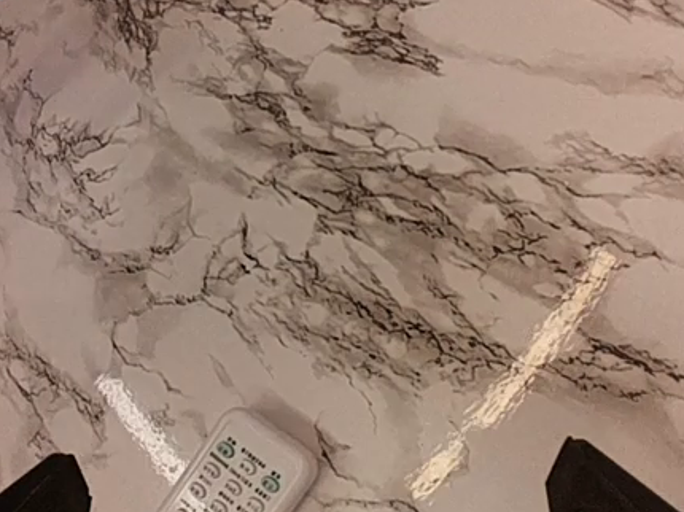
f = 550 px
forward reach from fingertips to the white remote control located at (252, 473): 0.08 meters
